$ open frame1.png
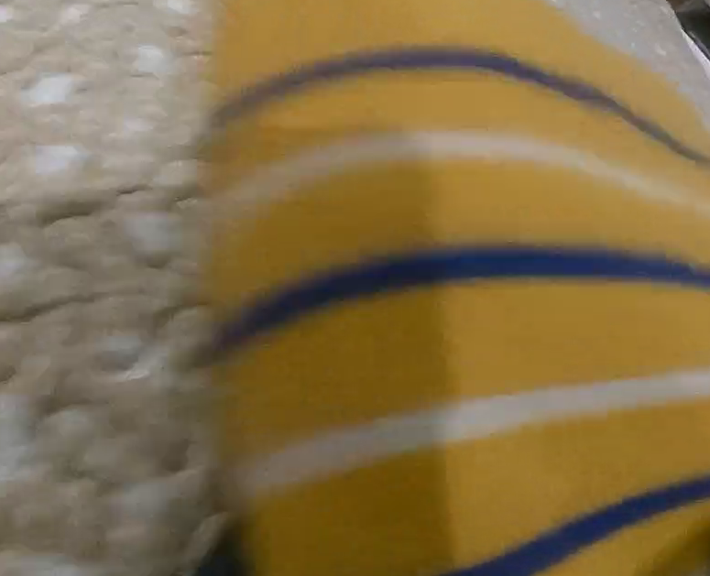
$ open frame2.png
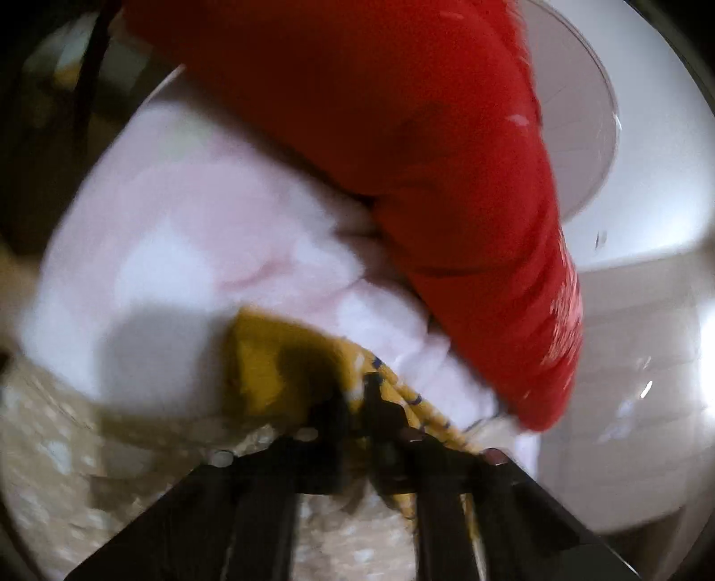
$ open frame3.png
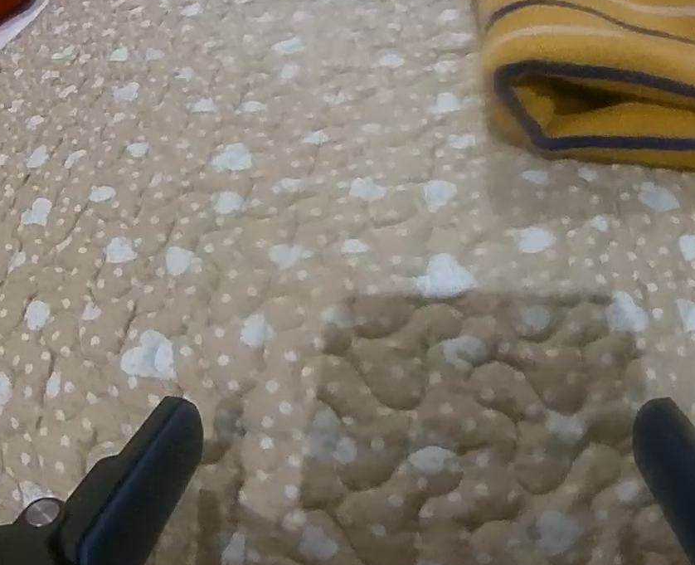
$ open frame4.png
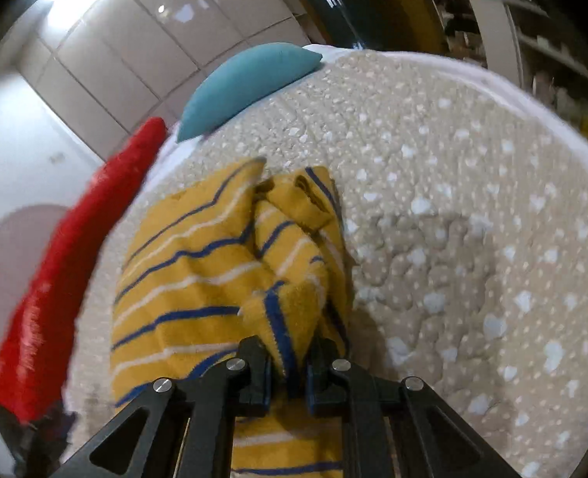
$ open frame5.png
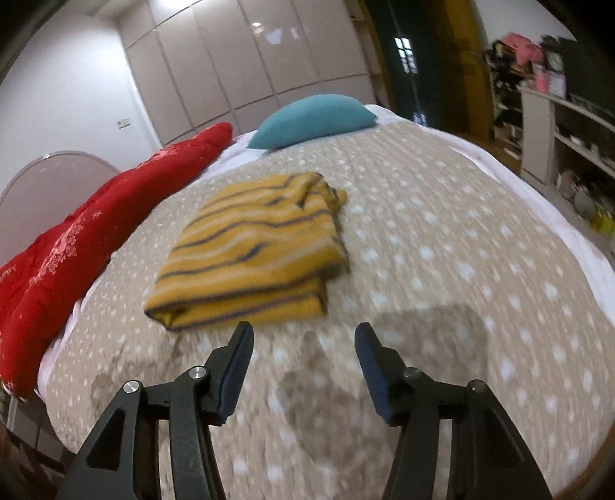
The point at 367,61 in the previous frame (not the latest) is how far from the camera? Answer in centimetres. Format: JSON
{"estimate_cm": 34.8}
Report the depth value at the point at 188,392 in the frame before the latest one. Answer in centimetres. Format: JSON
{"estimate_cm": 5.8}
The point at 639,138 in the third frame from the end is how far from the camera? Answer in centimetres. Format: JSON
{"estimate_cm": 16.4}
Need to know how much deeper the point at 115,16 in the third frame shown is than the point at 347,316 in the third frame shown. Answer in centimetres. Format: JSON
{"estimate_cm": 15.2}
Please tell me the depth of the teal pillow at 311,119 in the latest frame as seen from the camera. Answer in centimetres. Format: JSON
{"estimate_cm": 65.1}
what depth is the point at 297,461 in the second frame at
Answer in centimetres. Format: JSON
{"estimate_cm": 6.2}
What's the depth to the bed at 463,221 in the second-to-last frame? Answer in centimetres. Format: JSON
{"estimate_cm": 12.8}
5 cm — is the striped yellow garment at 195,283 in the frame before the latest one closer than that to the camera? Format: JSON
{"estimate": false}
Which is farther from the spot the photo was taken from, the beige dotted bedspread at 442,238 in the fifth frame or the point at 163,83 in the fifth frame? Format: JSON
{"estimate": "point at 163,83 in the fifth frame"}
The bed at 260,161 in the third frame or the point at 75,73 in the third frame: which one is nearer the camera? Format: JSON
{"estimate": "bed at 260,161 in the third frame"}
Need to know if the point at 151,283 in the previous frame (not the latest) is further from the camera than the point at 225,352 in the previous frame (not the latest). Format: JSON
{"estimate": true}
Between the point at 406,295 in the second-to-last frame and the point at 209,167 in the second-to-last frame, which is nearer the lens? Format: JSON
{"estimate": "point at 406,295 in the second-to-last frame"}
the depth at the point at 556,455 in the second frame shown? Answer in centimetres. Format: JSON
{"estimate_cm": 141.6}
